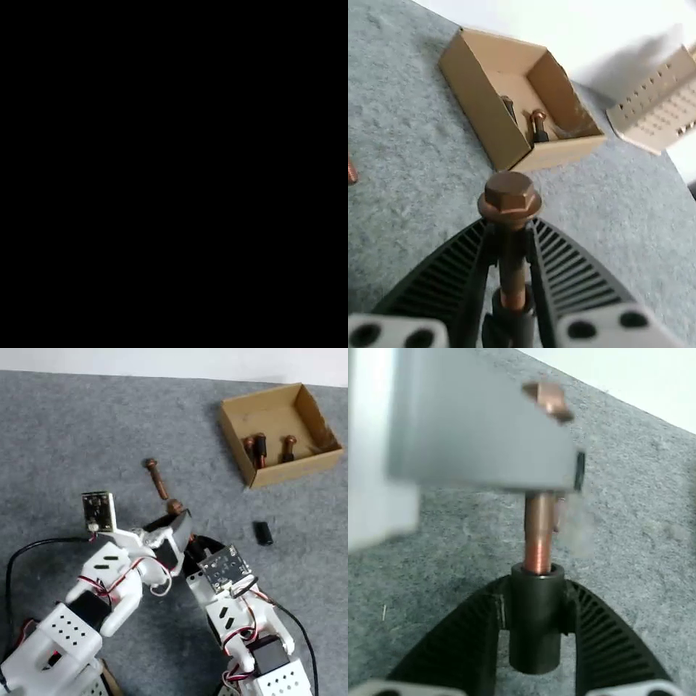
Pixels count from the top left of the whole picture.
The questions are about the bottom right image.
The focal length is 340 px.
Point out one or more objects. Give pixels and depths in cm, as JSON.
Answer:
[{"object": "sleeve", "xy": [535, 622], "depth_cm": 11.2}]

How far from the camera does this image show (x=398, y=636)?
0.186 metres

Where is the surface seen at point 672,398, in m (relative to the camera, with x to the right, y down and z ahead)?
(0.193, -0.159, 0.417)

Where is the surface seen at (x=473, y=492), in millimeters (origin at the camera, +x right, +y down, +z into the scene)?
(-38, -23, 270)

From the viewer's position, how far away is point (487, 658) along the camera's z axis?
0.088 meters

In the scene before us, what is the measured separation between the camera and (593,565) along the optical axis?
0.790 ft

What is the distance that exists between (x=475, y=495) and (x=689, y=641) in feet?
0.607

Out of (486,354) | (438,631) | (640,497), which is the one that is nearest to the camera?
(438,631)

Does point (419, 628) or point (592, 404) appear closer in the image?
point (419, 628)

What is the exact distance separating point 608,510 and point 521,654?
0.195 metres

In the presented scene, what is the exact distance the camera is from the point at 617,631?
0.094 metres

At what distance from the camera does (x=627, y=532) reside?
272mm

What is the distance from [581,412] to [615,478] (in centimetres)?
12.5

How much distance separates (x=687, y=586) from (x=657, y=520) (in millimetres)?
68

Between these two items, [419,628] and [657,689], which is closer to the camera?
[657,689]

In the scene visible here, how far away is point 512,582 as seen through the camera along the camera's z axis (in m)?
0.116

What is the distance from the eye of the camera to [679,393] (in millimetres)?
409

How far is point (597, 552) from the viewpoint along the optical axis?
25.1cm
